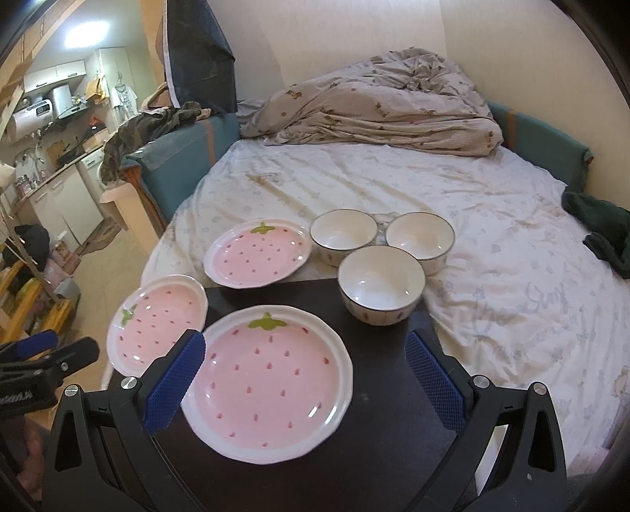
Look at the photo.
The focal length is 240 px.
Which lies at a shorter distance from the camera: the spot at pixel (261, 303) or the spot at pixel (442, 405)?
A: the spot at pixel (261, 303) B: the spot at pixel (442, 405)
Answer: B
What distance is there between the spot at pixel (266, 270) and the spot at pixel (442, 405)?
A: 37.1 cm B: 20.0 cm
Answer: A
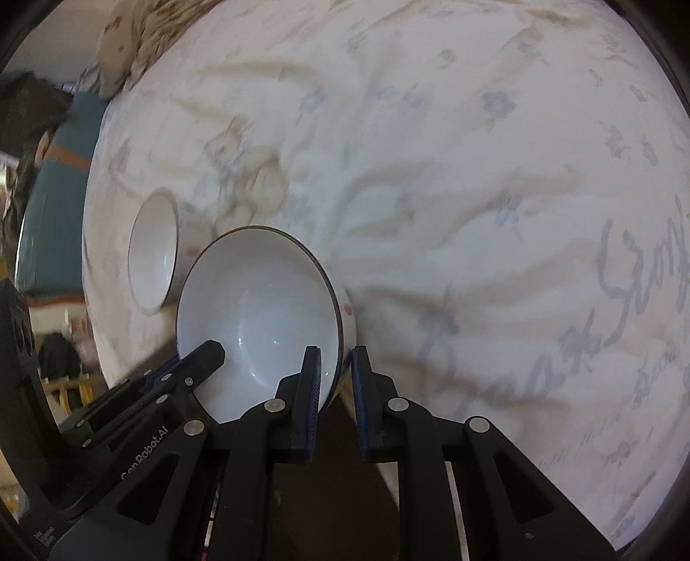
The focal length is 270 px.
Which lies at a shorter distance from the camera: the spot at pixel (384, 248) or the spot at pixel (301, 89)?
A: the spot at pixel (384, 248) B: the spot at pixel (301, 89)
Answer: A
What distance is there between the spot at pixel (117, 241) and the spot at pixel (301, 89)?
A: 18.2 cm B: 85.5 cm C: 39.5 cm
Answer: C
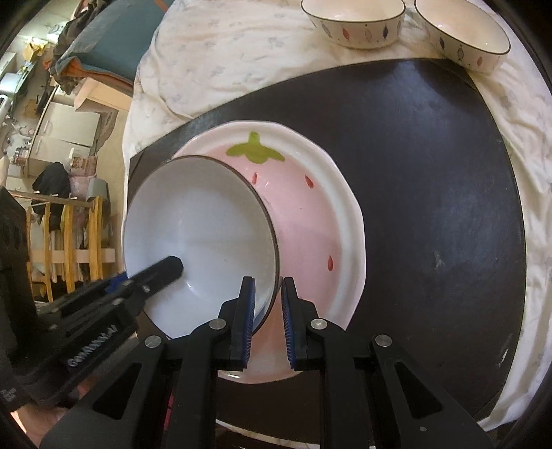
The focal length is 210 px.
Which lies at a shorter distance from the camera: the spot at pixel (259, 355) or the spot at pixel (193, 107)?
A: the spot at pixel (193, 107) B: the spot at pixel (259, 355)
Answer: B
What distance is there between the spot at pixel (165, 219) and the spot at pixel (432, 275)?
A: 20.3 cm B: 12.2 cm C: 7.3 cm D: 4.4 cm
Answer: A
